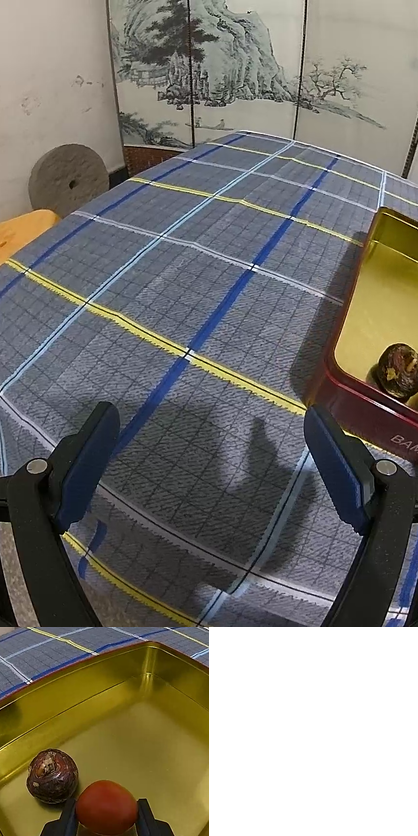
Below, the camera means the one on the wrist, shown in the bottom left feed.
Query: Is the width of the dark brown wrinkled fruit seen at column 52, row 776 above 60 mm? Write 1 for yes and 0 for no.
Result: 0
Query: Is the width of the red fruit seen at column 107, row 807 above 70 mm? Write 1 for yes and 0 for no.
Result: 0
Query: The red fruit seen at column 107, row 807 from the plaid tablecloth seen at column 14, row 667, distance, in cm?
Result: That's roughly 26.4 cm.
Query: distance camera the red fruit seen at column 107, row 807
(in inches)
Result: It's 4.0 in away.
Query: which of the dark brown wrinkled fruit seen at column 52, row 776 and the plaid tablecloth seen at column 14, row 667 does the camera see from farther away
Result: It would be the plaid tablecloth.
